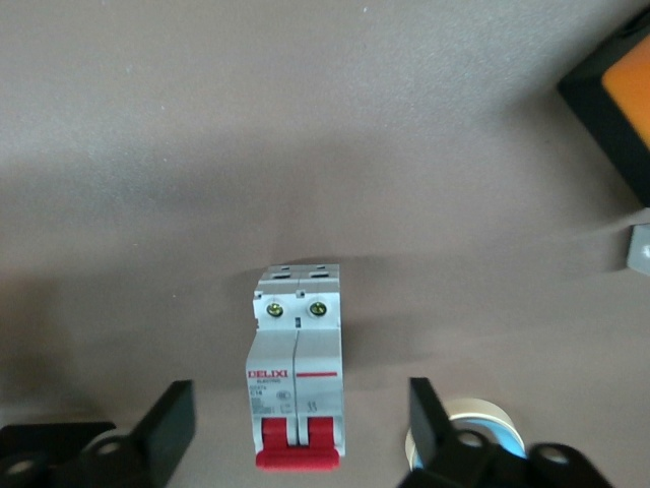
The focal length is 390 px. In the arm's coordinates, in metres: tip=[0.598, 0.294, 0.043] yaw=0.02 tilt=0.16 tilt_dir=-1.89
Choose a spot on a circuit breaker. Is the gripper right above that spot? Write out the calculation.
Circuit breaker: at (297, 381)
Going straight down, the gripper lands at: (301, 388)
Error right in the picture ≈ 0.000 m
Error up in the picture ≈ 0.014 m
Picture right, in the arm's axes = (cos(yaw), sin(yaw)) = (cos(0.02), sin(0.02)) = (1.000, 0.020)
Picture up, in the arm's axes = (-sin(yaw), cos(yaw)) = (-0.020, 1.000)
Move = error right * picture right + error up * picture up = 0.000 * (1.000, 0.020) + 0.014 * (-0.020, 1.000) = (0.000, 0.014) m
New position = tip + move = (0.598, 0.294) + (0.000, 0.014) = (0.598, 0.308) m
Distance to move = sqrt(0.000^2 + 0.014^2) = 0.014 m
Lined up (within 0.02 m)? 0.014 < 0.02, so yes
